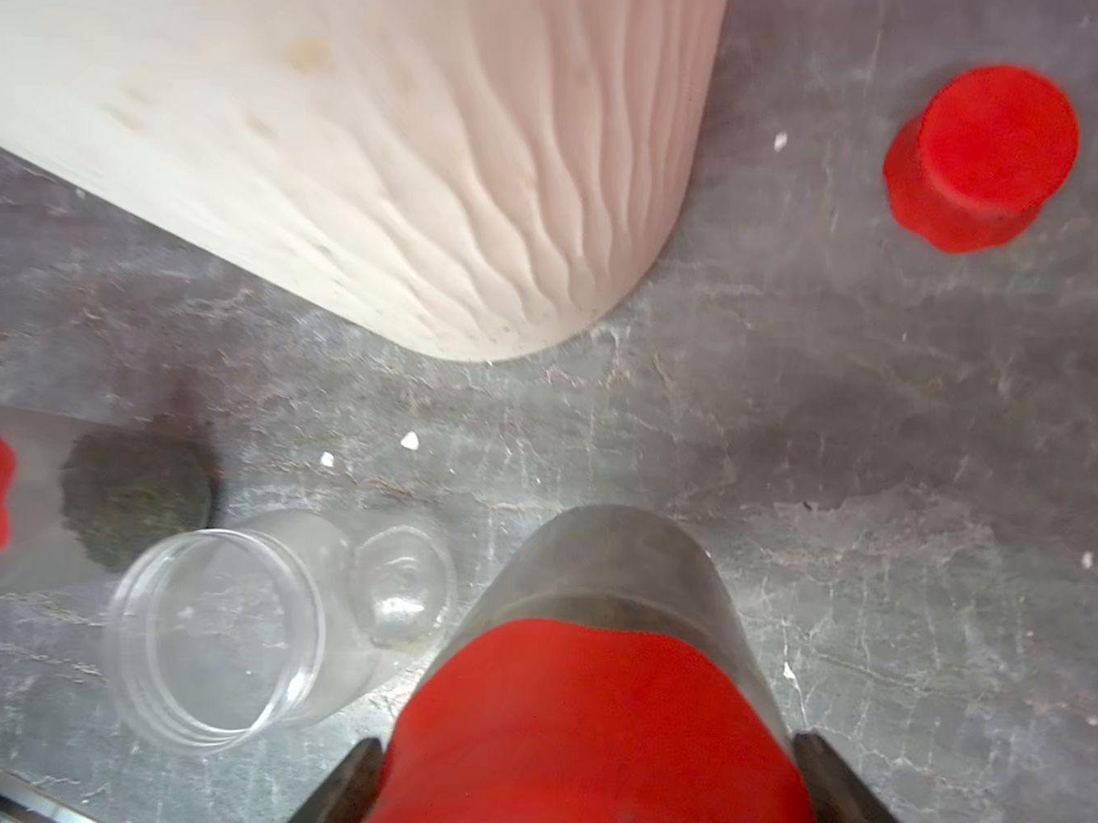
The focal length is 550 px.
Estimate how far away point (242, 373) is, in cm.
31.2
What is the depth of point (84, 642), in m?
0.31
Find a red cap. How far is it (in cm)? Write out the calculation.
Pixel: (979, 158)
Edge pixels: (924, 111), (1040, 205)
Span in the image = √((1040 - 924)² + (205 - 111)²) = 149 px
Real span ≈ 6.2 cm
Depth = focal length · real span / span in the image = 550 · 6.2 / 149 = 22.9 cm
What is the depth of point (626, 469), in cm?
27.8
